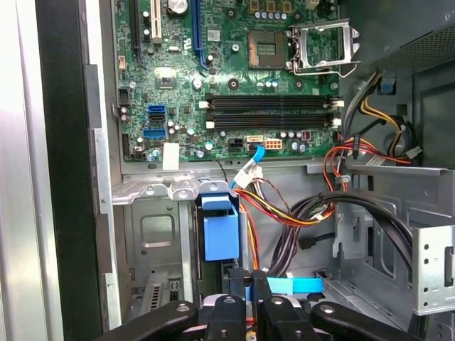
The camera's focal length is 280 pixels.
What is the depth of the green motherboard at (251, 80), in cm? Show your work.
Real size ≈ 24.5 cm
Edge pixels: (118, 80), (338, 80)
Size in pixels = 338 − 118 = 220 px
Distance = focal length × real size ÷ size in pixels = 280 × 24.5 ÷ 220 = 31.2 cm
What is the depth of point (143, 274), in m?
0.316
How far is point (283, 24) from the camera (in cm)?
31.3
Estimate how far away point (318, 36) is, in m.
0.319
